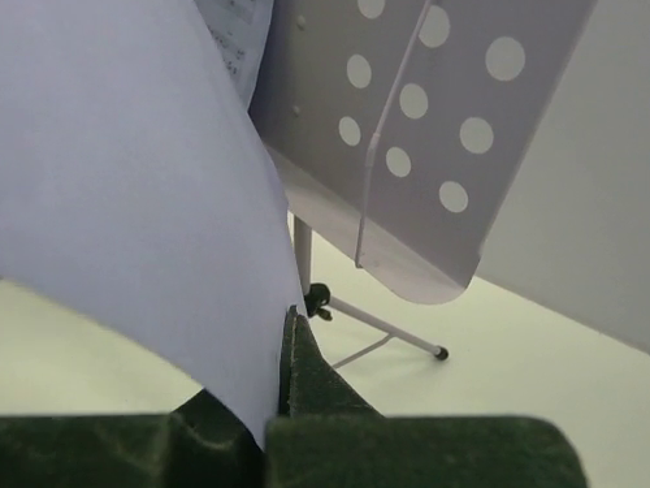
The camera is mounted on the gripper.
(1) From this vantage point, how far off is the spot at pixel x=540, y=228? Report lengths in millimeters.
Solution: 844 mm
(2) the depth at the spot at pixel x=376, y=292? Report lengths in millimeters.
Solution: 917 mm
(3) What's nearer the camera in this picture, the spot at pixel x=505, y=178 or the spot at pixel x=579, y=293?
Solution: the spot at pixel x=505, y=178
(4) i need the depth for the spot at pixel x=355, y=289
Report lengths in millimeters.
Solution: 920 mm
